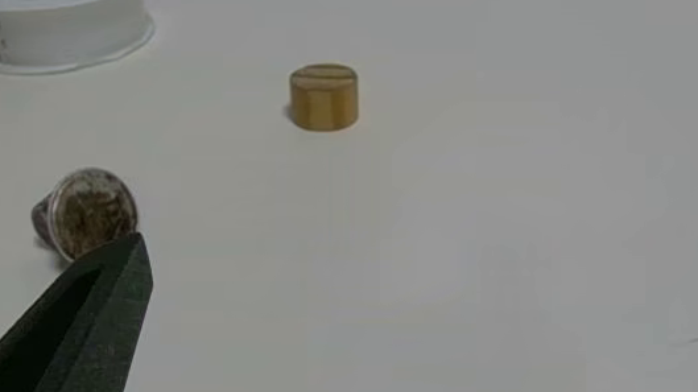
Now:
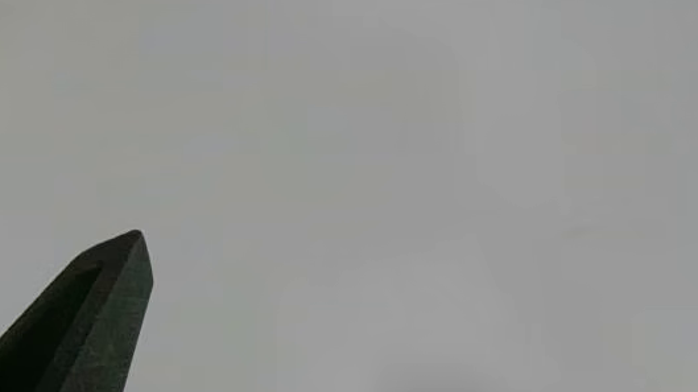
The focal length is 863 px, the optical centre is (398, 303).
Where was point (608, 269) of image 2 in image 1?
out of view
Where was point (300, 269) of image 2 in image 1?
[439, 391]
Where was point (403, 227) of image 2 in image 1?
[531, 349]
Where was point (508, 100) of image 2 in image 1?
[619, 239]
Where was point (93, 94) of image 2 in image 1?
[249, 273]
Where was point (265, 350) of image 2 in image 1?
out of view
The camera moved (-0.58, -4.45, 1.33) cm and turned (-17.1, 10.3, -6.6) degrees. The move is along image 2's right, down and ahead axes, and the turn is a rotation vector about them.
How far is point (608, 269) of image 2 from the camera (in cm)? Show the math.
Same point in image 1: out of view, so can't triangulate
Depth by eye ≈ 27.9 cm
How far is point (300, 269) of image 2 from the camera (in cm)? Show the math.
Same point in image 1: (439, 391)
Lens distortion: small
Without the rotation = (439, 391) rotated by (17.1, -10.3, 6.6) degrees = (286, 125)
Parallax in y = 125 - 269 = -144 px
Pixels from centre = 125 - 303 = -178 px
Depth = (focal length × move down - pixels from centre × move ahead) / parallax = (863 × (-4.45) - (-178) × 1.33) / (-144) = (-3840.35 - (-236.74)) / (-144) = -3603.61 / (-144) = 25.0 cm
